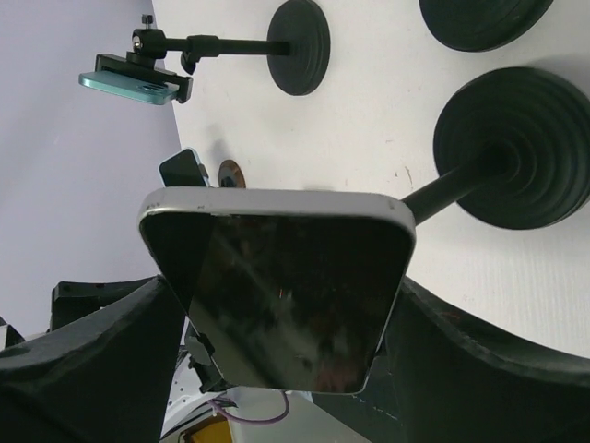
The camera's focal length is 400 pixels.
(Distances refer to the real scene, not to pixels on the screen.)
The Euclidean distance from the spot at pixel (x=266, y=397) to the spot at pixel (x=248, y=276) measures 0.80m.
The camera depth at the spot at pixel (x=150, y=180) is 0.91m.
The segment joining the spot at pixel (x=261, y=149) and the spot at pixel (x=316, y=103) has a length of 0.15m.
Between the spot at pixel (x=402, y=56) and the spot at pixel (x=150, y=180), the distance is 0.69m.
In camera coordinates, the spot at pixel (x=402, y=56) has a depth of 0.39m.
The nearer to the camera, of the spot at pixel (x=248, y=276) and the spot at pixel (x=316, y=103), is the spot at pixel (x=248, y=276).
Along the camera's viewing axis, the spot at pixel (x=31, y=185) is 0.79m out.
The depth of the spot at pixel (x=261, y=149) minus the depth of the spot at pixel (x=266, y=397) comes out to -0.20m.
